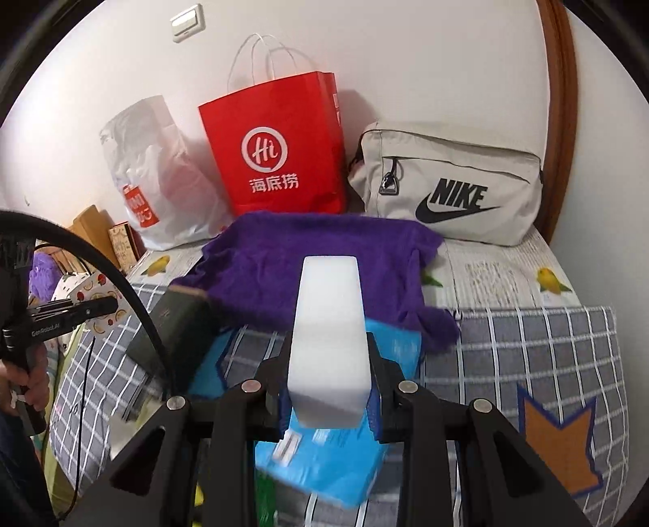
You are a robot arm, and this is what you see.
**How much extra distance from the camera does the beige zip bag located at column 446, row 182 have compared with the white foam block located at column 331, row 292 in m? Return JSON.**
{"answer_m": 0.218}

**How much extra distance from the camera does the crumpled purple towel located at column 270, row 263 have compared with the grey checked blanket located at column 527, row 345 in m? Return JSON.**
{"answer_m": 0.177}

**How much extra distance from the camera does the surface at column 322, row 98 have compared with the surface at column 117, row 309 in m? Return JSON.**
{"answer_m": 0.107}

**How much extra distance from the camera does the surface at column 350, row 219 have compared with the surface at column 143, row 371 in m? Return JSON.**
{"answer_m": 0.147}

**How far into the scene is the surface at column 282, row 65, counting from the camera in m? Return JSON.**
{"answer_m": 0.365}

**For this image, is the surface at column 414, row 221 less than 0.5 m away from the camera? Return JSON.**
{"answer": true}

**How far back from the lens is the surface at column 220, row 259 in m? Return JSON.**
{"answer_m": 0.394}

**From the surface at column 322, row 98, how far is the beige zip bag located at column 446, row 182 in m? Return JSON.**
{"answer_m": 0.230}

